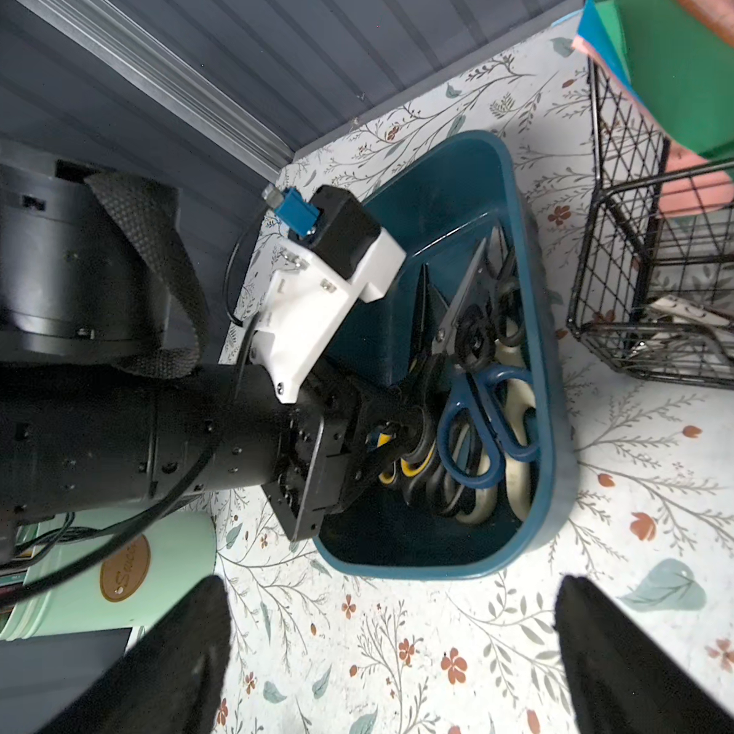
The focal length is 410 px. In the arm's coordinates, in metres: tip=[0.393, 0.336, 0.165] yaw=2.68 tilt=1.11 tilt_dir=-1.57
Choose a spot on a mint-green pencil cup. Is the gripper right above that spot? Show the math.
Mint-green pencil cup: at (135, 586)
Spot straight below the gripper: (613, 594)
Offset right in the image ≈ -0.391 m
Offset up in the image ≈ 0.001 m
Image right, in the arm's axes = (cos(yaw), sin(yaw)) = (cos(2.68), sin(2.68)) = (-0.895, 0.445)
Image up, in the arm's axes = (-sin(yaw), cos(yaw)) = (-0.445, -0.895)
Move = offset right · image right + offset up · image up = -0.391 · (-0.895, 0.445) + 0.001 · (-0.445, -0.895) = (0.350, -0.175) m
New position = tip + move = (0.393, 0.336) + (0.350, -0.175) = (0.743, 0.161) m
Length of the move = √(0.350² + (-0.175)²) = 0.391 m
Lined up (within 0.02 m)? 0.391 ≥ 0.02, so no
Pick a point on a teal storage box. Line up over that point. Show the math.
Teal storage box: at (438, 206)
Spot straight below the gripper: (613, 594)
Offset right in the image ≈ -0.056 m
Offset up in the image ≈ 0.234 m
Image right, in the arm's axes = (cos(yaw), sin(yaw)) = (cos(2.68), sin(2.68)) = (-0.895, 0.445)
Image up, in the arm's axes = (-sin(yaw), cos(yaw)) = (-0.445, -0.895)
Move = offset right · image right + offset up · image up = -0.056 · (-0.895, 0.445) + 0.234 · (-0.445, -0.895) = (-0.054, -0.234) m
New position = tip + move = (0.393, 0.336) + (-0.054, -0.234) = (0.339, 0.102) m
Length of the move = √((-0.054)² + (-0.234)²) = 0.240 m
Lined up before moving (within 0.02 m)? 0.240 ≥ 0.02, so no
